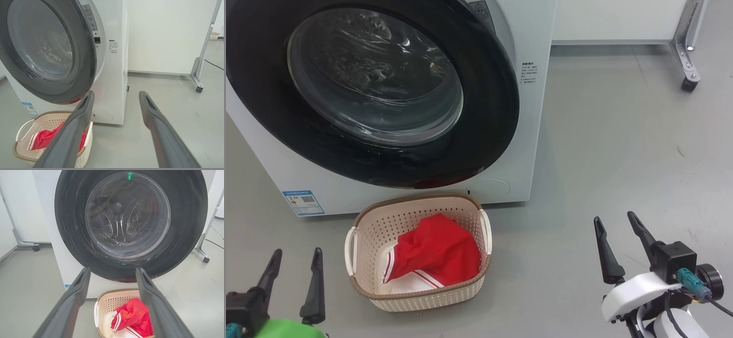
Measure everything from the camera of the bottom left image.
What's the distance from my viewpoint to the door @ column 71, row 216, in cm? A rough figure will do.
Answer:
Roughly 38 centimetres
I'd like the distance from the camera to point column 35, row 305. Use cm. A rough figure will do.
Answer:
Roughly 61 centimetres
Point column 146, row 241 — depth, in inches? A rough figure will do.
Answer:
Roughly 19 inches
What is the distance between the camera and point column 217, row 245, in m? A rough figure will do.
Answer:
Roughly 1.32 metres
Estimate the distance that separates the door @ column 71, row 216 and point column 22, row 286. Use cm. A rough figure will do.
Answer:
Roughly 62 centimetres
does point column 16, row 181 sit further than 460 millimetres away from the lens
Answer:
Yes
